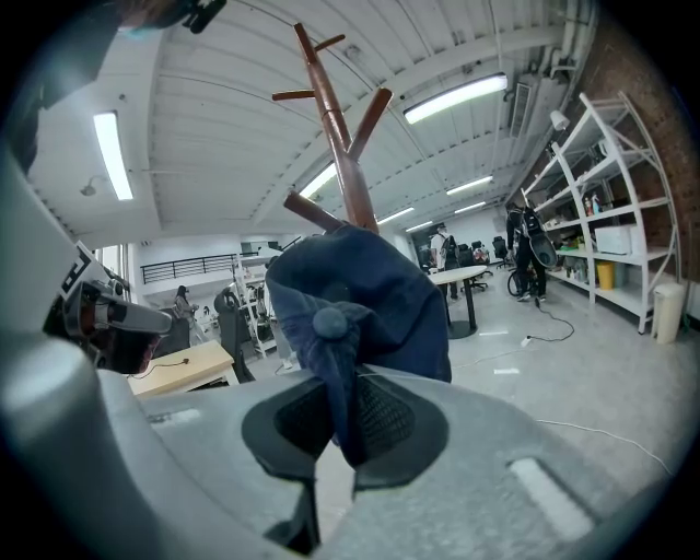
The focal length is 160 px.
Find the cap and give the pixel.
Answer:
(373, 294)

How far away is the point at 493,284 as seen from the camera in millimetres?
3136

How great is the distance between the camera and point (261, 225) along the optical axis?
3488 millimetres

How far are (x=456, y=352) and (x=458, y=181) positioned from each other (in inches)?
176.74

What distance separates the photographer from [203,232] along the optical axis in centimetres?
257.7

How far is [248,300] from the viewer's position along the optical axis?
2.635m

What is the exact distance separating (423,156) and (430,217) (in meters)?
2.650

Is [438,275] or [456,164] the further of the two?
[456,164]

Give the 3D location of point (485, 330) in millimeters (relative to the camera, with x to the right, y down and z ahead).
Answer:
(1532, 565, 1598)

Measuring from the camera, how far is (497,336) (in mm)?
1396

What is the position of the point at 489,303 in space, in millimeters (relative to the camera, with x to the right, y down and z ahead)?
(2263, 350, 2304)

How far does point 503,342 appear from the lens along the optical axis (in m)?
1.240

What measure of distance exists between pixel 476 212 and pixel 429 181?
7.649ft

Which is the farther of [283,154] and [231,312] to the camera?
[283,154]

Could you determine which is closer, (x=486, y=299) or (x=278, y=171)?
(x=278, y=171)

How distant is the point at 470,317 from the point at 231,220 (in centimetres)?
459.5

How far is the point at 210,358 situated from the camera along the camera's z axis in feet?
2.390

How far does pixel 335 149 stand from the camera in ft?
0.581
